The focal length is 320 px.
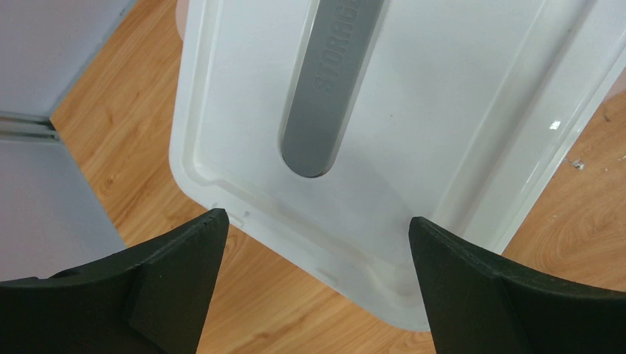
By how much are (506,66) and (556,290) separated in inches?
5.29

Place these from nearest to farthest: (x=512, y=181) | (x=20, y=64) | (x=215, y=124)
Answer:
(x=512, y=181) < (x=215, y=124) < (x=20, y=64)

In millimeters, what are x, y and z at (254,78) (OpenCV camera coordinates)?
(-40, -64, 199)

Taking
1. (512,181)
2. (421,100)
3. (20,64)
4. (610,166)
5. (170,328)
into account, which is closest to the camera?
(170,328)

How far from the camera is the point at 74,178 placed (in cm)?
49.7

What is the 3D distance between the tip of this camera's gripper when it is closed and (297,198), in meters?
0.06

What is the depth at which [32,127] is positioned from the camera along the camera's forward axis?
0.49 metres

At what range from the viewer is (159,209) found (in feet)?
1.39

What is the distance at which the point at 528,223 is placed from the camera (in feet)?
0.94

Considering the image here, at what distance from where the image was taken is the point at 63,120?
475 millimetres

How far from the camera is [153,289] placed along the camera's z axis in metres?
0.09

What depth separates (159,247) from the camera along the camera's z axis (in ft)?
0.32

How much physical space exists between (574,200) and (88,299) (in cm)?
34.1

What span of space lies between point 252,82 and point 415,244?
13.7cm

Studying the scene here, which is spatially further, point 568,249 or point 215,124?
point 568,249

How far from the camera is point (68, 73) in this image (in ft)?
1.52

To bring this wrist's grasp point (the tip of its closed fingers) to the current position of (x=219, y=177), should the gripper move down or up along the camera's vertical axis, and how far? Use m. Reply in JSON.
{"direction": "up", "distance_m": 0.021}

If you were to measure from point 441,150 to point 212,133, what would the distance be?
0.476ft

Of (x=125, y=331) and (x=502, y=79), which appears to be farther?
(x=502, y=79)

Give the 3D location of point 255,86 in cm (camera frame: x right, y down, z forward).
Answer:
(-3.9, -5.9, 20.0)

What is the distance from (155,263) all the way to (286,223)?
0.378 feet

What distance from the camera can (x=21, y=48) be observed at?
40.2cm

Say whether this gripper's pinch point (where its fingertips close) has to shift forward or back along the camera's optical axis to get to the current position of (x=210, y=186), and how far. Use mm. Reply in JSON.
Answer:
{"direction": "forward", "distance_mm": 62}

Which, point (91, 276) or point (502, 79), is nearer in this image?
point (91, 276)

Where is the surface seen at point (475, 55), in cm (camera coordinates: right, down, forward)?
(8.2, -6.5, 16.5)

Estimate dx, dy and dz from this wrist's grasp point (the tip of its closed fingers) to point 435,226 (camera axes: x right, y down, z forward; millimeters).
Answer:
(47, 0, -25)

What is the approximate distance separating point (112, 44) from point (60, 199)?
23.8 cm
